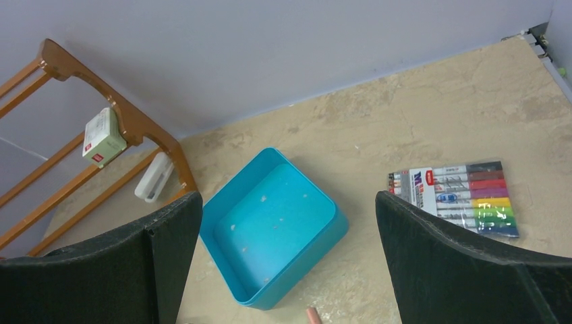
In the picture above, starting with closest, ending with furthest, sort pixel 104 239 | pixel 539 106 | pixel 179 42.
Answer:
pixel 104 239 → pixel 539 106 → pixel 179 42

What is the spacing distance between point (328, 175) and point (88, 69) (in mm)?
469

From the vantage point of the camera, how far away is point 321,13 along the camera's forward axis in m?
0.455

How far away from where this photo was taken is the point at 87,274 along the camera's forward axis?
0.213 feet

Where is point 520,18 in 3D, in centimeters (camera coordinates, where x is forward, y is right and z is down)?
(45.9, 36.3, -23.5)

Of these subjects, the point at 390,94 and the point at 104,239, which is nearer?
the point at 104,239

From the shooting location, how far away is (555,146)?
36.6cm

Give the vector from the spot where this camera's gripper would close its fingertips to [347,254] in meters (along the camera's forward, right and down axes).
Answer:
(0.258, 0.079, 0.106)

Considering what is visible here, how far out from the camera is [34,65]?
1.543 ft

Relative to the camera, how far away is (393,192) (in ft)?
1.360

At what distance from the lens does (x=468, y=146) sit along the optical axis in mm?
411

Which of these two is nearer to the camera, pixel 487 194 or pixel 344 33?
pixel 487 194

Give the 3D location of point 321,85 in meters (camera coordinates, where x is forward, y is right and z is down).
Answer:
(0.576, 0.059, -0.160)

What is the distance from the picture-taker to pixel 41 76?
413mm

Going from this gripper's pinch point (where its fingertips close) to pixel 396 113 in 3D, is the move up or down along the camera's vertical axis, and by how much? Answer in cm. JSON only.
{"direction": "up", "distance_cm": 10.4}

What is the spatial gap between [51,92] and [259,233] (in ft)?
1.771

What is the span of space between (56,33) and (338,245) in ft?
1.868

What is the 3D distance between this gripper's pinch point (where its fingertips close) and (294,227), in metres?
0.320

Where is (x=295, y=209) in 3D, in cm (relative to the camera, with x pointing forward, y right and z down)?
(47.4, 0.7, 6.9)

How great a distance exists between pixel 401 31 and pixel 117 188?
669 millimetres

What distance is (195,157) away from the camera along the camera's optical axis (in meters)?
0.649

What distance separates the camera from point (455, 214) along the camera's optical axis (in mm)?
363

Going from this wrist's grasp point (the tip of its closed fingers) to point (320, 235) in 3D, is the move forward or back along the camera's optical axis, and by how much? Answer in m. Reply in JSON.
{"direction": "forward", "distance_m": 0.228}

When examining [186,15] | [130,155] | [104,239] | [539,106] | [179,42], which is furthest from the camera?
[130,155]

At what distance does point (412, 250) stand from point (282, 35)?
0.459 meters

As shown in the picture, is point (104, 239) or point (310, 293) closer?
point (104, 239)

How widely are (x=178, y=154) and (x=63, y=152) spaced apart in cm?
21.5
